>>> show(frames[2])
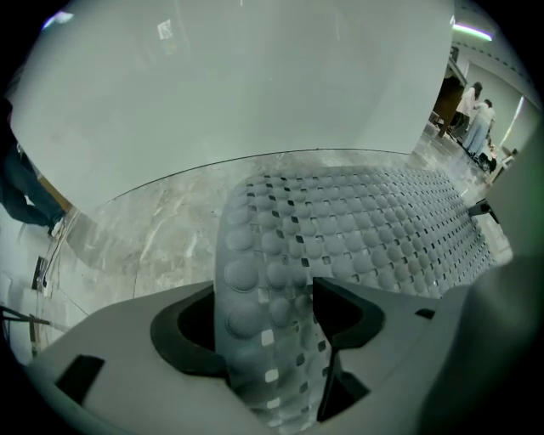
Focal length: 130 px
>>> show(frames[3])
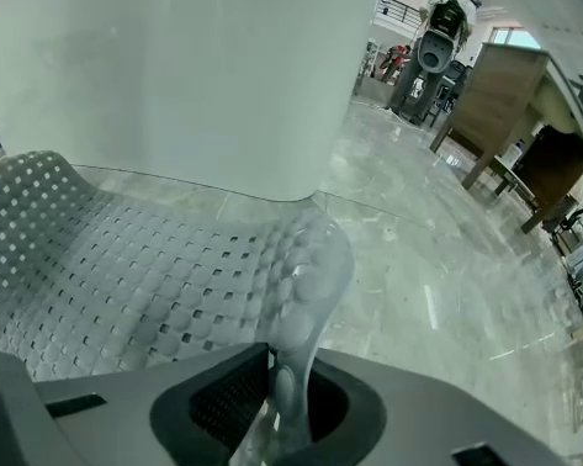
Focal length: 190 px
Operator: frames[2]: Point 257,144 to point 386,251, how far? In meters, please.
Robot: 0.286 meters
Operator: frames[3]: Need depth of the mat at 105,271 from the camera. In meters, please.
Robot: 0.167 meters
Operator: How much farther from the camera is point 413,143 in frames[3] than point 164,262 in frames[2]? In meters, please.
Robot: 0.803 meters
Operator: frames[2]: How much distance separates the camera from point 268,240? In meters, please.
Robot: 0.122 meters
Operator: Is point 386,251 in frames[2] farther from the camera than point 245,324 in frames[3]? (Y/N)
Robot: N
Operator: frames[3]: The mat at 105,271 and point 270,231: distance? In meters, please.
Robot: 0.234 meters
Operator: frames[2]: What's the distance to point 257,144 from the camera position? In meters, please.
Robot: 0.241 meters
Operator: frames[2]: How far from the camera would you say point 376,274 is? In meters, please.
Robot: 0.117 meters
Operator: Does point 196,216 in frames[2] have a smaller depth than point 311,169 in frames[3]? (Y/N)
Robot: Y
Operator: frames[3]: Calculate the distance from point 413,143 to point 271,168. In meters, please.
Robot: 1.087 meters
